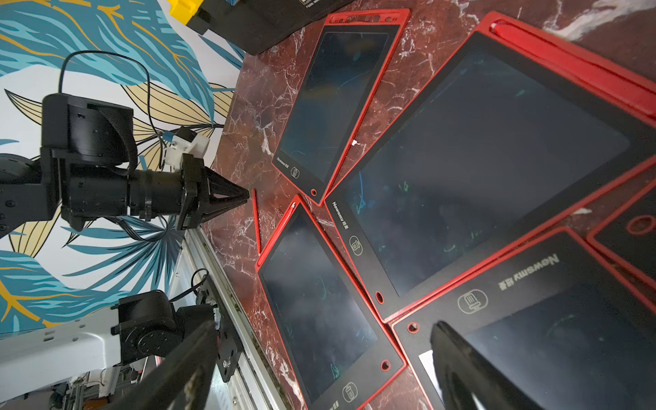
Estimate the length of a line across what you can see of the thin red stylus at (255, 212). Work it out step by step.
Physical span ≈ 11.1 cm
Endpoints: (253, 189), (259, 254)
Span in the image = sqrt((259 - 253)^2 + (254 - 189)^2) = 65 px
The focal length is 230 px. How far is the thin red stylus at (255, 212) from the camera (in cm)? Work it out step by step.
Distance from the camera = focal length * physical span / span in the image = 230 * 11.1 / 65 = 39.3 cm
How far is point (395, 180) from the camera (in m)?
0.23
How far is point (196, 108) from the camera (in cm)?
57.0
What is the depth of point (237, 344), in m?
0.38
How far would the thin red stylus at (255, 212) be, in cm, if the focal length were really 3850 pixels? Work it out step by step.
Distance from the camera = focal length * physical span / span in the image = 3850 * 11.1 / 65 = 657.5 cm
